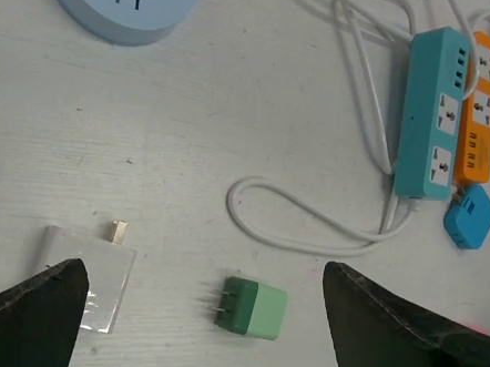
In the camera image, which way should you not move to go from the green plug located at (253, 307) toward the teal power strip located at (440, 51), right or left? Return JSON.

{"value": "left"}

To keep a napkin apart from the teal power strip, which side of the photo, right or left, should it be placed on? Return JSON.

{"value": "left"}

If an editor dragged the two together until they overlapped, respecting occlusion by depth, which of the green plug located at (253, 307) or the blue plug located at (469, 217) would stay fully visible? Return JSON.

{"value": "the green plug"}

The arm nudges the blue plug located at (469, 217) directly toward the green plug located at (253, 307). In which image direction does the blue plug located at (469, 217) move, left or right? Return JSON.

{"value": "left"}

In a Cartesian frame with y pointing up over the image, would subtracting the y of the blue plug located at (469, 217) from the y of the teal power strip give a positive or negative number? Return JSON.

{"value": "positive"}

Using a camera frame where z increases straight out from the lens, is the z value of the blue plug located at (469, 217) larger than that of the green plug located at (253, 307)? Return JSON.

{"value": "yes"}

